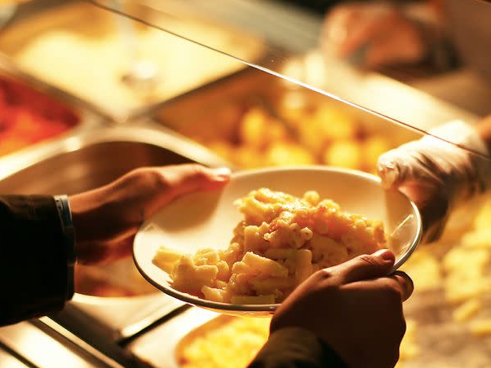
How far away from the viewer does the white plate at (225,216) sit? 109.6 centimeters or so.
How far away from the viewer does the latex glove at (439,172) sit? 96.7 centimeters or so.
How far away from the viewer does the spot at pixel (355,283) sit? 87.8 centimeters or so.
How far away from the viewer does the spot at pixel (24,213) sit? 105.0 centimeters or so.
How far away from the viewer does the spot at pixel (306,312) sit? 87.1 centimeters or so.
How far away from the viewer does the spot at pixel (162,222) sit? 107.3 centimeters or so.
